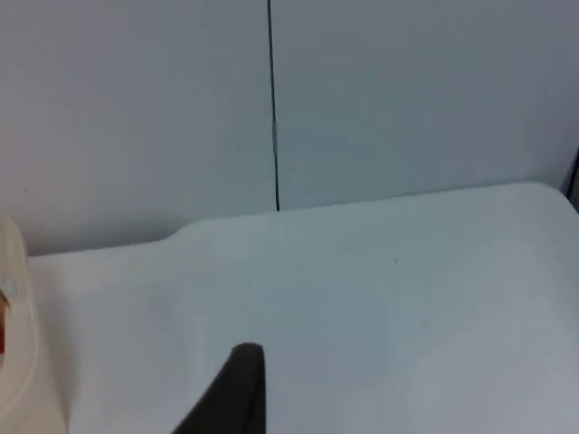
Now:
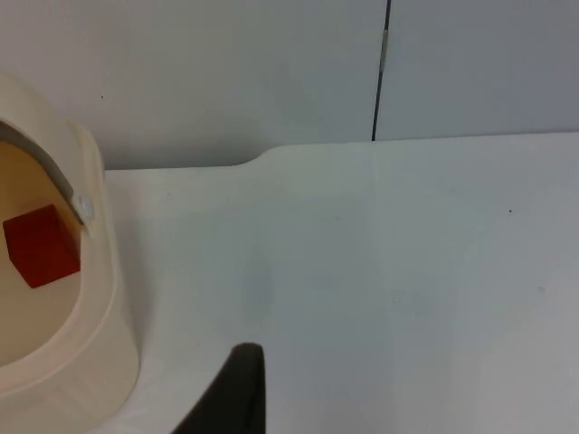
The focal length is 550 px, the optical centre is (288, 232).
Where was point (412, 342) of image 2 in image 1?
[319, 383]
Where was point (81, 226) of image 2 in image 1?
[5, 302]
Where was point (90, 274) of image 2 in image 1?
[13, 344]
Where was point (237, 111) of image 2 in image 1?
[152, 193]
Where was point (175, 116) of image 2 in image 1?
[94, 201]
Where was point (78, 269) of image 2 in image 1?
[4, 350]
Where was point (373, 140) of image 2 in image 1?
[278, 210]
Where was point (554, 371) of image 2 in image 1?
[440, 395]
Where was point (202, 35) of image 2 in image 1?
[114, 130]
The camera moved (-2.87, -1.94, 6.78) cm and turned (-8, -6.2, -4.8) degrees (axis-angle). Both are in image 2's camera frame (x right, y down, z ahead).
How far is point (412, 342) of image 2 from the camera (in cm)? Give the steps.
In image 1: (319, 383)
Lens distortion: small
Corrected for the turn = (319, 383) rotated by (8, 6.2, 4.8) degrees = (368, 309)
Disparity in x = 368 − 412 = -44 px
Pixels from centre = 368 − 288 = 80 px
Depth = (focal length × move right − pixels from centre × move ahead) ÷ disparity = (550 × (-2.87) − 80 × 6.78) ÷ (-44) = (-1578.5 − 542.4) ÷ (-44) = -2120.9 ÷ (-44) = 48.2 cm
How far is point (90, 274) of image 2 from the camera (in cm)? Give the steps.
In image 1: (13, 344)
Lens distortion: small
Corrected for the turn = (13, 344) rotated by (8, 6.2, 4.8) degrees = (83, 243)
Disparity in y = 243 − 274 = -31 px
Pixels from centre = 243 − 232 = 11 px
Depth = (focal length × move down − pixels from centre × move ahead) ÷ disparity = (550 × (-1.94) − 11 × 6.78) ÷ (-31) = (-1067 − 74.58) ÷ (-31) = -1141.58 ÷ (-31) = 36.8 cm
